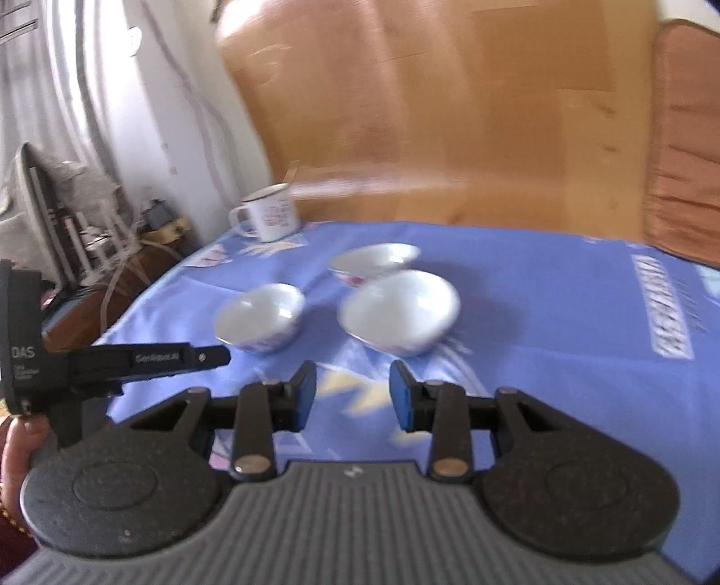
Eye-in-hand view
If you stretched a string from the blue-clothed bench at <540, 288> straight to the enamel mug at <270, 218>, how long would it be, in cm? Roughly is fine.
46
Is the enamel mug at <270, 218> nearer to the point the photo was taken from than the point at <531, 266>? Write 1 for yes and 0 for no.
0
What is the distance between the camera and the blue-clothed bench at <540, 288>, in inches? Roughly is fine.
12
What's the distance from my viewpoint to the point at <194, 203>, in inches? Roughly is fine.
30
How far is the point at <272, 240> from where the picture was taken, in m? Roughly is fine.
0.61
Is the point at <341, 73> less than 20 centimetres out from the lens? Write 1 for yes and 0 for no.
0
